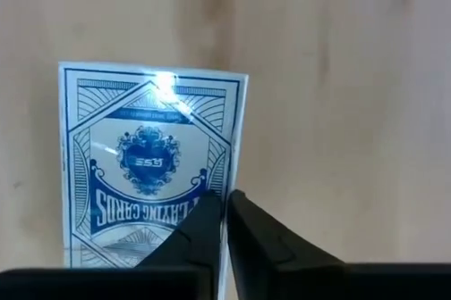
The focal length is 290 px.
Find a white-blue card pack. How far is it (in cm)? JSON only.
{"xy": [152, 117], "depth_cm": 9.7}
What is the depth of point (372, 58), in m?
0.095
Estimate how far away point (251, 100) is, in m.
0.101
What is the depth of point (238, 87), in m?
0.096
